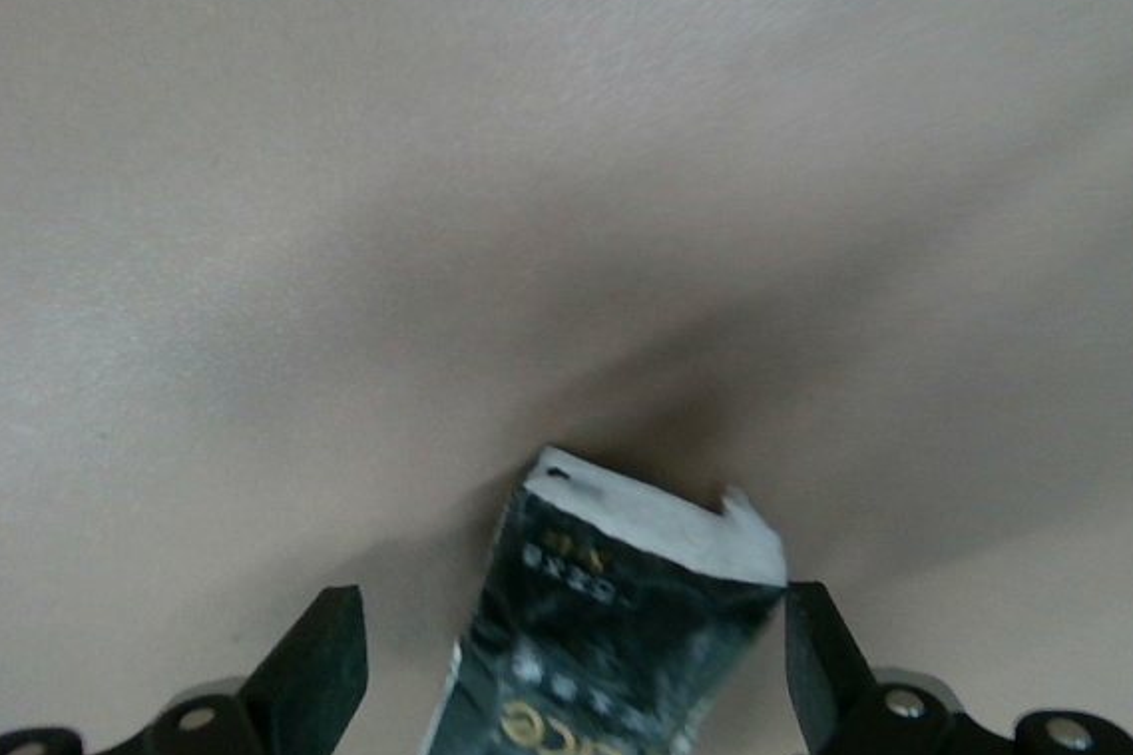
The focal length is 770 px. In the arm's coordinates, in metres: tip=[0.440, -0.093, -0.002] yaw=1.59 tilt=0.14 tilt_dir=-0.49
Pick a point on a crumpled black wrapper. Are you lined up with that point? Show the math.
Crumpled black wrapper: pixel (612, 642)
Spot straight below the gripper: (575, 604)
Gap right in the picture ≈ 0.009 m
Gap up in the picture ≈ 0.005 m (as if seen from straight overhead; perspective puts the point's pixel below the landing spot)
Picture right, in the arm's axes = (cos(yaw), sin(yaw)) = (cos(1.59), sin(1.59)) = (-0.019, 1.000)
Picture up, in the arm's axes = (-sin(yaw), cos(yaw)) = (-1.000, -0.019)
Move = gap right × picture right + gap up × picture up = 0.009 × (-0.019, 1.000) + 0.005 × (-1.000, -0.019) = (-0.005, 0.009) m
Target = tip + move = (0.440, -0.093) + (-0.005, 0.009) = (0.435, -0.084) m
Distance to move = √((-0.005)² + 0.009²) = 0.010 m
Lined up (within 0.02 m)? 0.010 < 0.02, so yes
